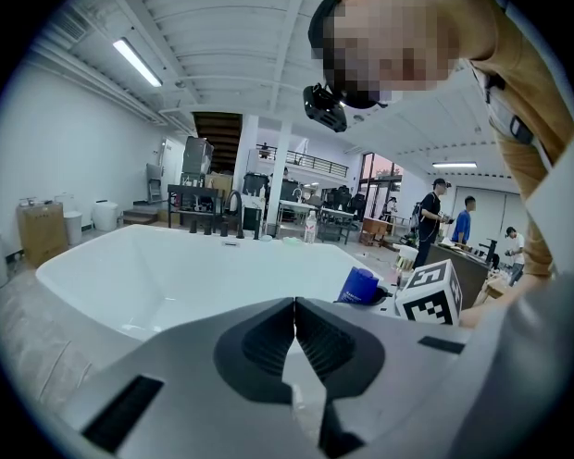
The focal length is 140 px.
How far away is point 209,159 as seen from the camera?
3018mm

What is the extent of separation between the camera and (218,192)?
2.39 meters

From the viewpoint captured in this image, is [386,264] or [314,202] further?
[314,202]

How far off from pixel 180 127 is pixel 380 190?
8.23 m

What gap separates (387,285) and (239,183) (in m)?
3.50

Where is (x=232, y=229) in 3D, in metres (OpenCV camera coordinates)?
(-1.206, 0.009, 2.999)

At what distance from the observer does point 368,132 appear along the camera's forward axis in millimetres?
2697

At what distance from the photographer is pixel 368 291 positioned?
7.96 inches

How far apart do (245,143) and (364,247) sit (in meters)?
4.01

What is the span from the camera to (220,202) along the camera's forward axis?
2.75 metres

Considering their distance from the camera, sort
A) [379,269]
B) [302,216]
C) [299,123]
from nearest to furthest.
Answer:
[379,269] < [299,123] < [302,216]

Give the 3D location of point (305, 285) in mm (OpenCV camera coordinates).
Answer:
(81, 244, 575)

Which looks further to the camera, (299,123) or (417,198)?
(417,198)

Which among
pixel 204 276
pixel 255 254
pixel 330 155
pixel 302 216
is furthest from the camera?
pixel 330 155

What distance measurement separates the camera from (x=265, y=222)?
309.8cm

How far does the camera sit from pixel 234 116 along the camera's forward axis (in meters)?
2.71

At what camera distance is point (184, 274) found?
1.626ft

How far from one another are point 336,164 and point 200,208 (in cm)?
654.2

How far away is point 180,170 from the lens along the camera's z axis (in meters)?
4.30

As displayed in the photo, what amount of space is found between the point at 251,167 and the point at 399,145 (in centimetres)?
425.7

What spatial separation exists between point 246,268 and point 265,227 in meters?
2.45

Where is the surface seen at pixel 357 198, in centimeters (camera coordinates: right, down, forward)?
(218.0, -96.6, 395.7)

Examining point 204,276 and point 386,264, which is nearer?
point 204,276
